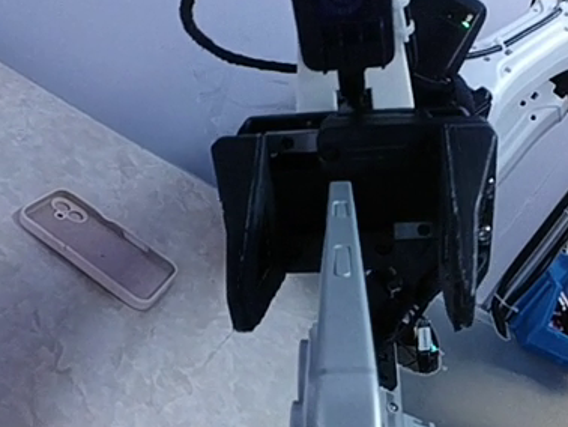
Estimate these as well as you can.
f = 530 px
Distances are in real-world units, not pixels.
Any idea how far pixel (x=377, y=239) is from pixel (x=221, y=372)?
Approx. 11.0 inches.
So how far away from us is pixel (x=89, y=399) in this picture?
Approx. 13.5 inches.
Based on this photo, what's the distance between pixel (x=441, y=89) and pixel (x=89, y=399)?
Approx. 12.1 inches.
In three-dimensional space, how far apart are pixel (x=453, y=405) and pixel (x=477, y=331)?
Approx. 8.1 inches.
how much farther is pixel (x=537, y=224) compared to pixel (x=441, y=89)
Approx. 18.1 inches.
